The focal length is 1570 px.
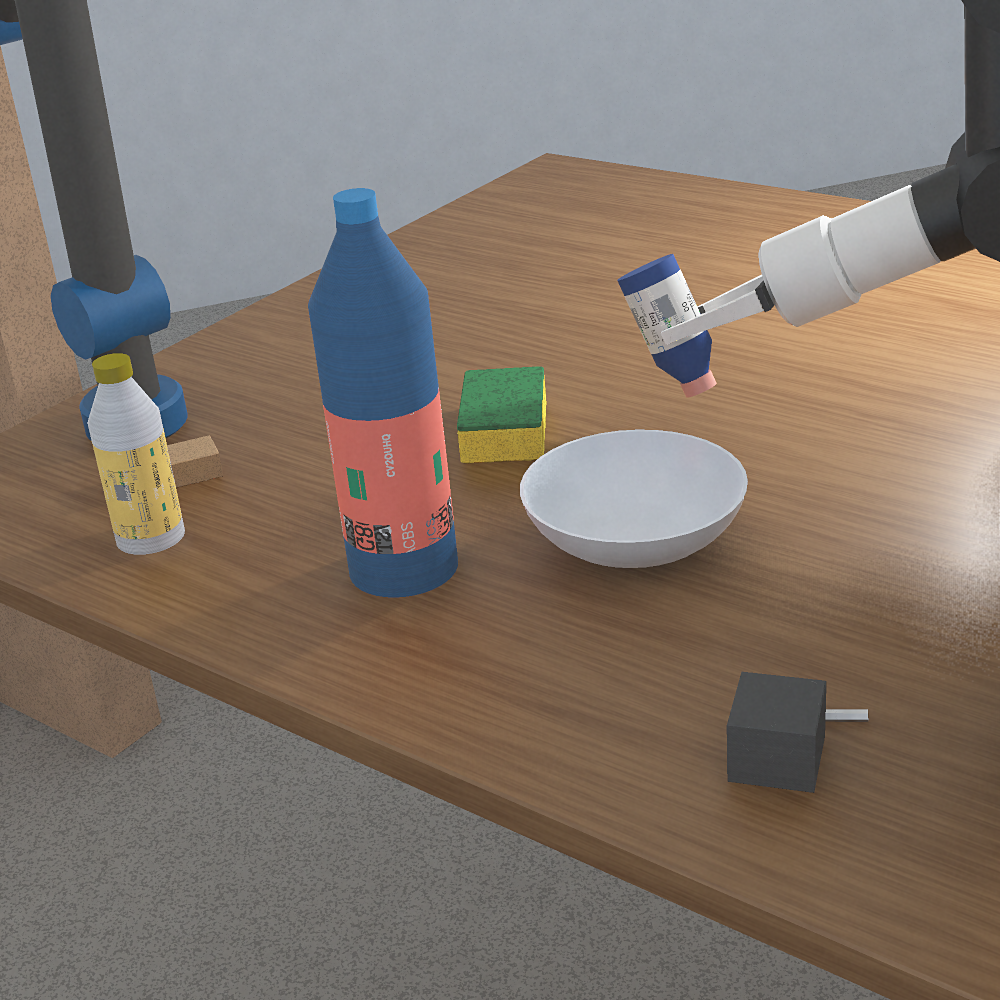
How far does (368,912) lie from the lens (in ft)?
7.297

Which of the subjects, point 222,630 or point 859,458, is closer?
point 222,630

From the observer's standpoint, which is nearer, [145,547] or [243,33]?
[145,547]

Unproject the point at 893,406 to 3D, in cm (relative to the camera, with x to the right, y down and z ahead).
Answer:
(35.8, -8.5, 143.2)

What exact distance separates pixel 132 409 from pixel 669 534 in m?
0.442

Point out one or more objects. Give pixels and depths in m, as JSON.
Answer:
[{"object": "bottle", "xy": [133, 461], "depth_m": 1.271}, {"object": "block", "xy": [776, 731], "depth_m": 0.975}]

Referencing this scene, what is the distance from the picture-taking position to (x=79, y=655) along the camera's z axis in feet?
8.131

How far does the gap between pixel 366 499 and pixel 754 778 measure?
1.204 ft

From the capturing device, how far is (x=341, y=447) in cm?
117.3

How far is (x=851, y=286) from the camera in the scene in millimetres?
1315

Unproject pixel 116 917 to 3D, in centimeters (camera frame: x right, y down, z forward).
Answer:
(-55.0, 59.9, 225.7)

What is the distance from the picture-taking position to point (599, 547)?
3.870 ft

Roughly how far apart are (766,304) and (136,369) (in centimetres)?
58.4

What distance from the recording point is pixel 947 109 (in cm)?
464.9

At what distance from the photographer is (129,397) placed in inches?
49.55

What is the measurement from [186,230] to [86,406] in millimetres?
2739

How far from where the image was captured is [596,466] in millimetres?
1321

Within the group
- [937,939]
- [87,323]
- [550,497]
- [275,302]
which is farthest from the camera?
[275,302]
